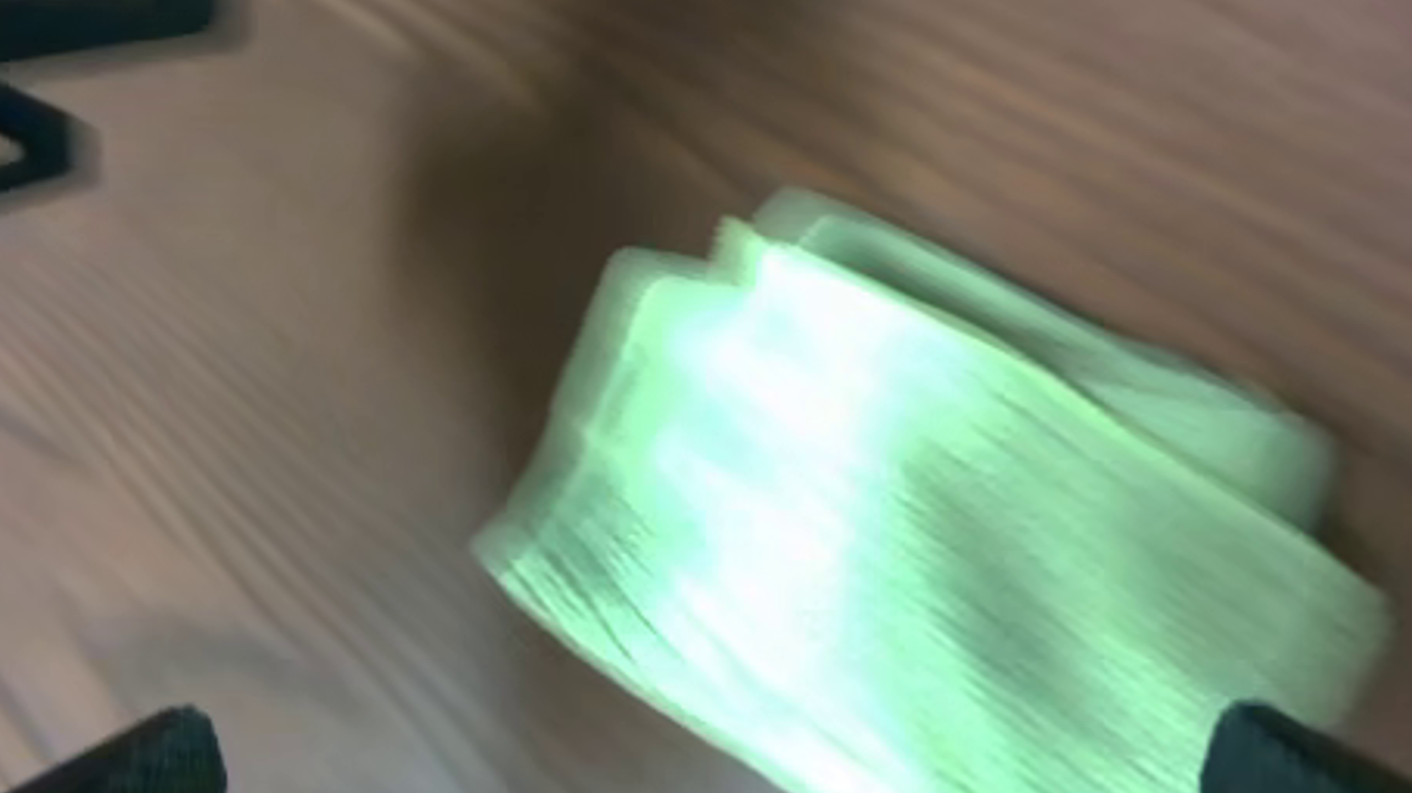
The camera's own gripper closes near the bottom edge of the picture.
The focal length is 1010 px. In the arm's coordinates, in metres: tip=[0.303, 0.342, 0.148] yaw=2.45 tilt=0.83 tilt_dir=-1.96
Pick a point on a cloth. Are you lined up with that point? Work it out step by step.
Cloth: at (903, 520)
Going straight down, the gripper lands at: (886, 789)
Error right in the picture: about 0.009 m
Error up in the picture: about 0.054 m
Picture right, in the arm's axes = (cos(yaw), sin(yaw)) = (cos(2.45), sin(2.45)) = (-0.770, 0.638)
Picture up, in the arm's axes = (-sin(yaw), cos(yaw)) = (-0.638, -0.770)
Move = error right * picture right + error up * picture up = 0.009 * (-0.770, 0.638) + 0.054 * (-0.638, -0.770) = (-0.041, -0.036) m
Target = tip + move = (0.303, 0.342) + (-0.041, -0.036) = (0.262, 0.306) m
Length of the move = sqrt((-0.041)^2 + (-0.036)^2) = 0.055 m
Lined up (within 0.02 m)? 0.055 >= 0.02, so no
